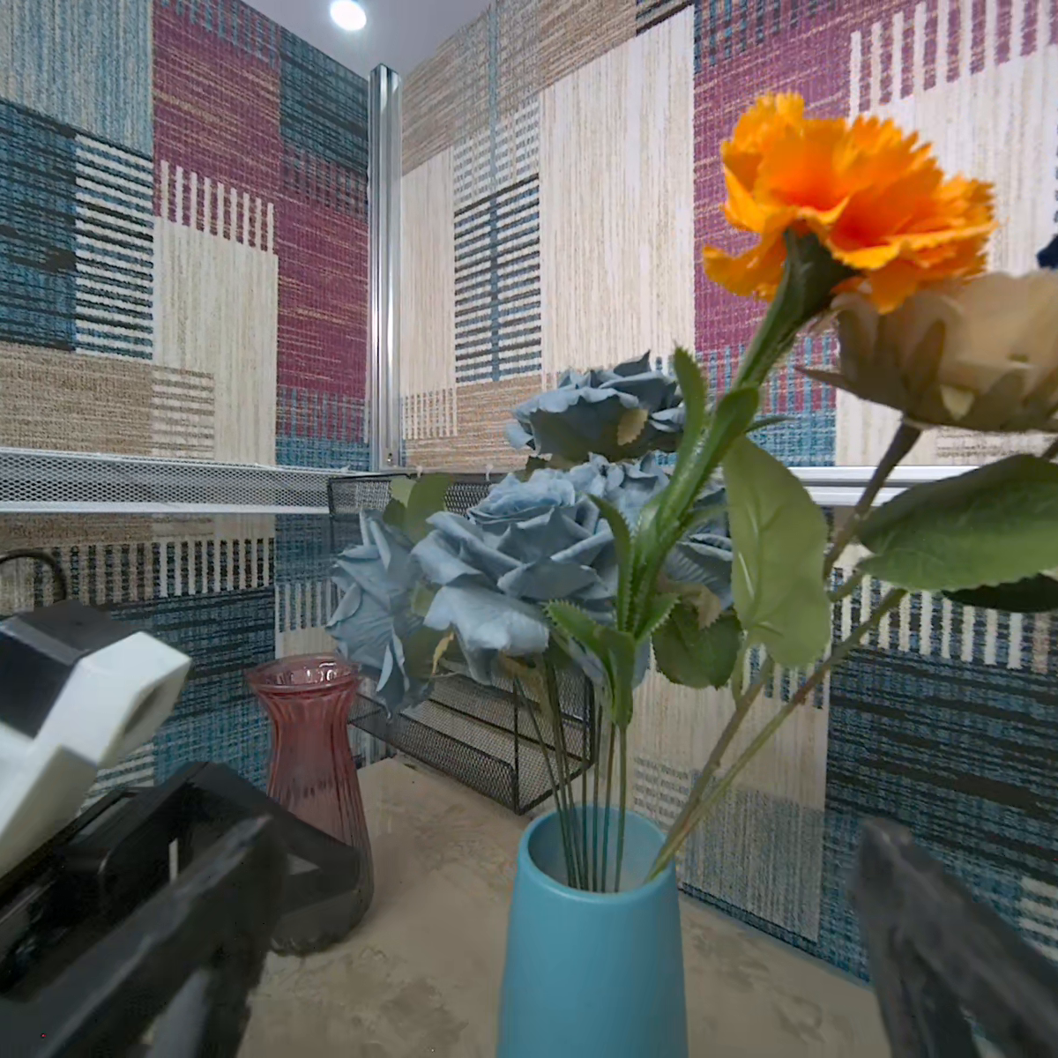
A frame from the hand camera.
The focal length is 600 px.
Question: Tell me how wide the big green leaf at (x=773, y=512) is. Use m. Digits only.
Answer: 0.029

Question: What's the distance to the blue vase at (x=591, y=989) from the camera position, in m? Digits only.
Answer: 0.231

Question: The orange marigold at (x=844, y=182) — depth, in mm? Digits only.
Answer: 137

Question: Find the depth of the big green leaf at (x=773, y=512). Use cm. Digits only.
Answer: 20.1

